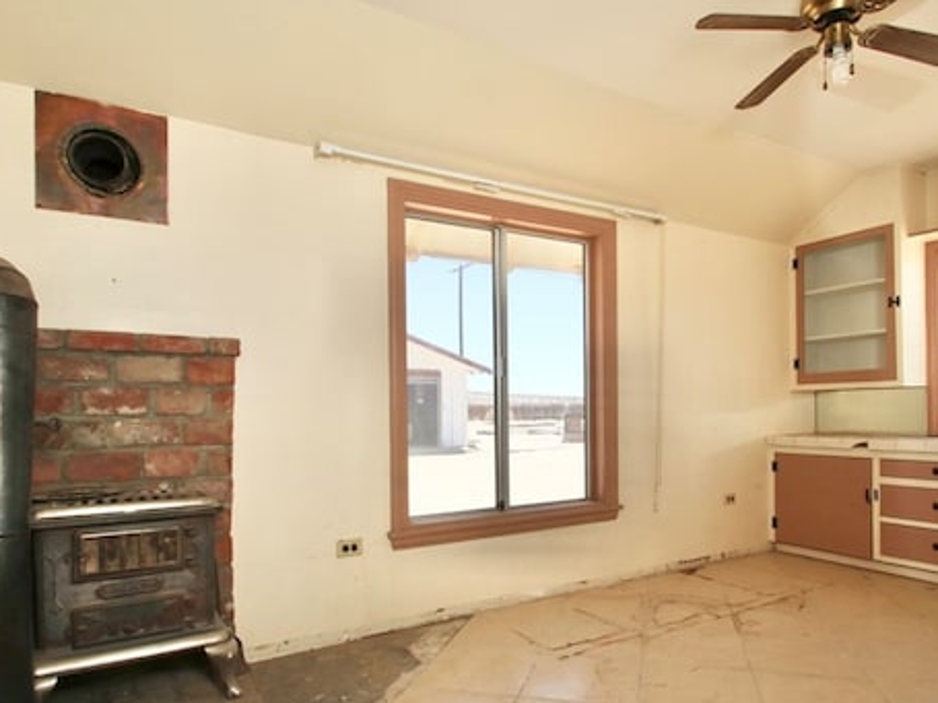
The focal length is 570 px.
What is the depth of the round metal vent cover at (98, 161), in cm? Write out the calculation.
Opposite edges: (65, 162), (141, 162)
True size ≈ 28.0 cm
Size in pixels = 141 − 65 = 76 px
Depth = focal length × true size / size in pixels = 570 × 28.0 / 76 = 210.0 cm
